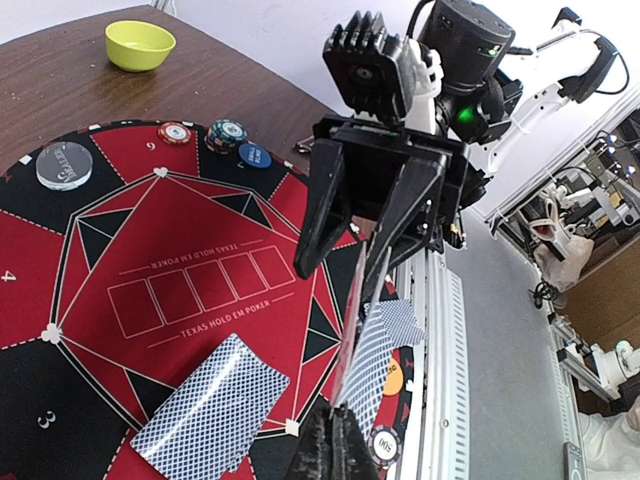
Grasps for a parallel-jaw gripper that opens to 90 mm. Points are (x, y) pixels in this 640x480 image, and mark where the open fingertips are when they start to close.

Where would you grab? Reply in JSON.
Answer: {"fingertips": [[202, 142], [243, 145]]}

